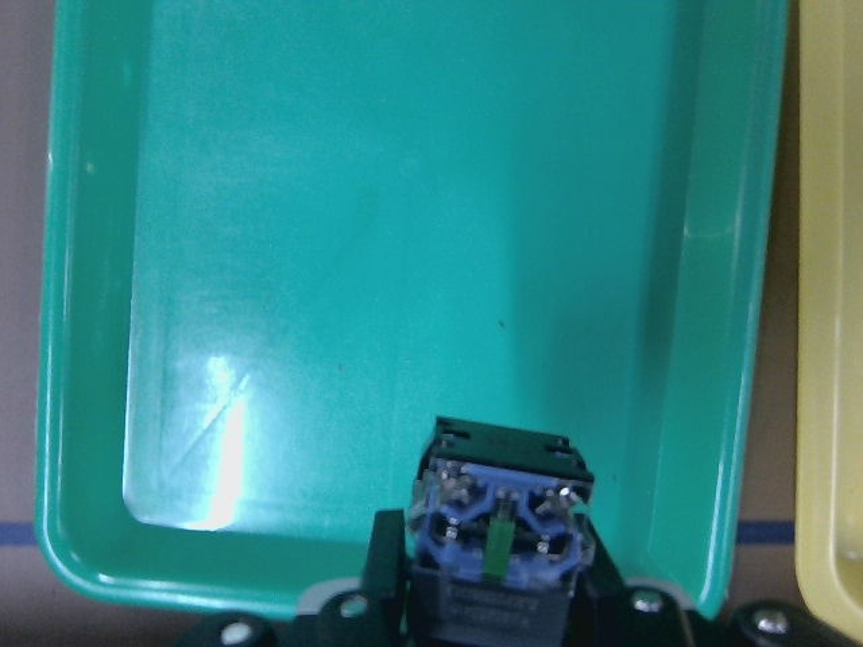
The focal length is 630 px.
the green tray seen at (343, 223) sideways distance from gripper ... 0.047 m left
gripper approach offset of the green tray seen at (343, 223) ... 0.091 m
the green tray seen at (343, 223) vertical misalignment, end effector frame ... 0.087 m up
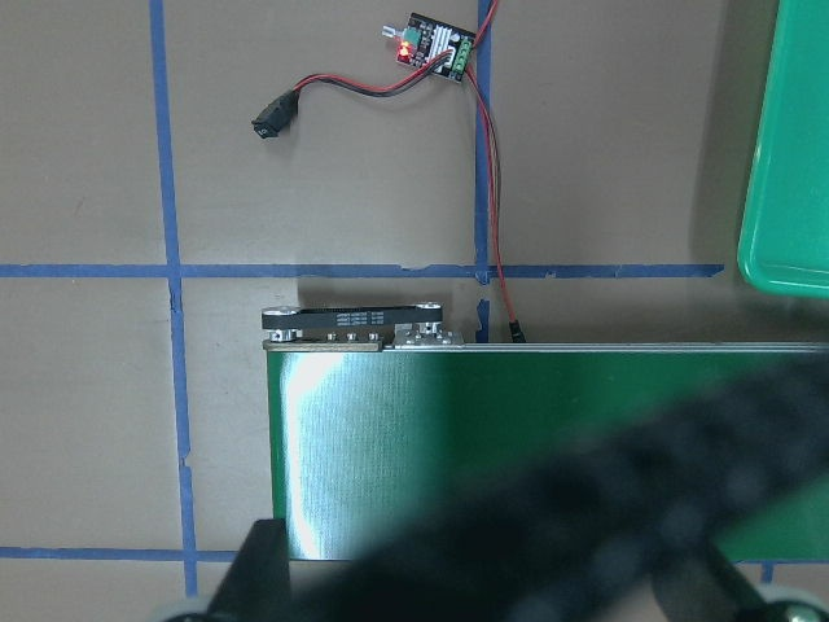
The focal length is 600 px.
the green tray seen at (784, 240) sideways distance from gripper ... 0.262 m right
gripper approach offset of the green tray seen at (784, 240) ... 0.307 m
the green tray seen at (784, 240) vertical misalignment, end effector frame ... 0.079 m up
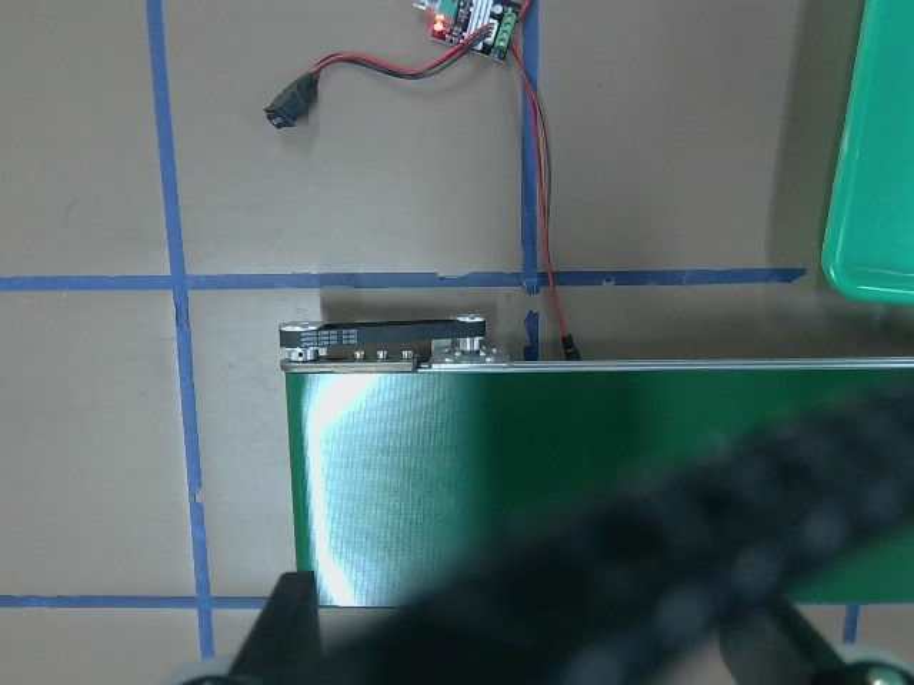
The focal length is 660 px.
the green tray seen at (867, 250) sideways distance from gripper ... 0.256 m right
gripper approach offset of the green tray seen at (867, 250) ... 0.293 m
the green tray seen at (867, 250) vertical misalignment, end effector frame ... 0.088 m up
